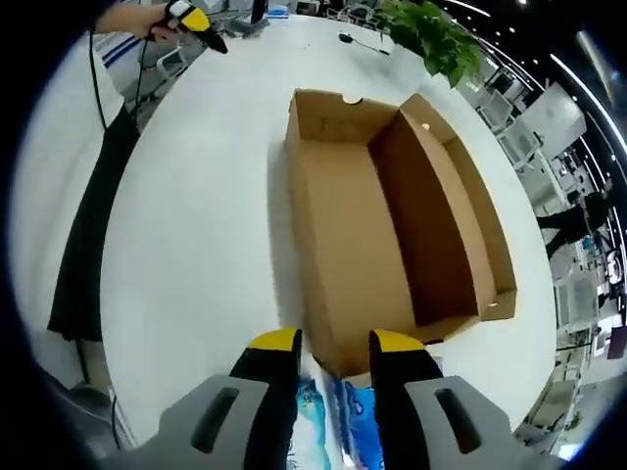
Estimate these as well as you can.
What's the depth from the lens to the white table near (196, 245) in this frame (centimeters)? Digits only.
19.7
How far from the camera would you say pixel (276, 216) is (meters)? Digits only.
0.235
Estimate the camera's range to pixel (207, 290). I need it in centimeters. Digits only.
18.5
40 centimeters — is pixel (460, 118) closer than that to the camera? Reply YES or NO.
NO
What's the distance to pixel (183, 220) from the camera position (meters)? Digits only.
0.201
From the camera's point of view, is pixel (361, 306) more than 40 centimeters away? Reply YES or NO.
NO
